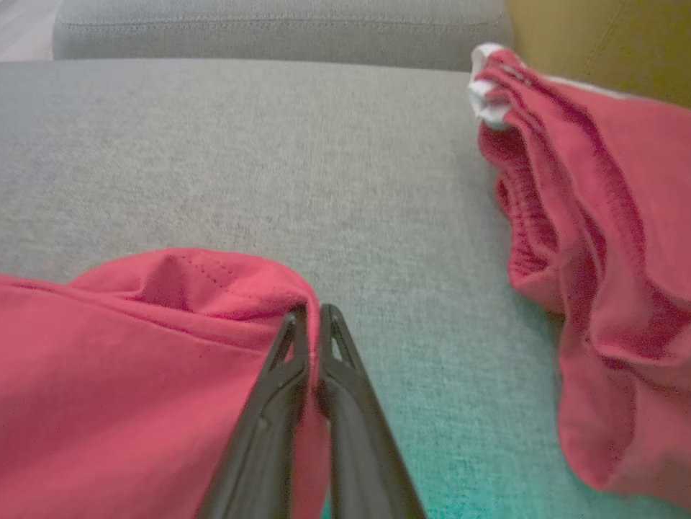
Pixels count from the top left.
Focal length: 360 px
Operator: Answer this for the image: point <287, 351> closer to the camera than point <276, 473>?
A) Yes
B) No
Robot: B) No
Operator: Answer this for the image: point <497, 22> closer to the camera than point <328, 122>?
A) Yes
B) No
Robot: B) No
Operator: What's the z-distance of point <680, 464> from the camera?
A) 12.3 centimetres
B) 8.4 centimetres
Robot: B) 8.4 centimetres
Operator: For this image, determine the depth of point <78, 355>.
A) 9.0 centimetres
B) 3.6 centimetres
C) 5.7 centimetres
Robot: A) 9.0 centimetres
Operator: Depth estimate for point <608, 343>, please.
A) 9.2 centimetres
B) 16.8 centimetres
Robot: A) 9.2 centimetres
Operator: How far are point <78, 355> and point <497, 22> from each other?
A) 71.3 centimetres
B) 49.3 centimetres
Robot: B) 49.3 centimetres
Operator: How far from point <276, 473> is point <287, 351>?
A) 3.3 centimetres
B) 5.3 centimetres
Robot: A) 3.3 centimetres
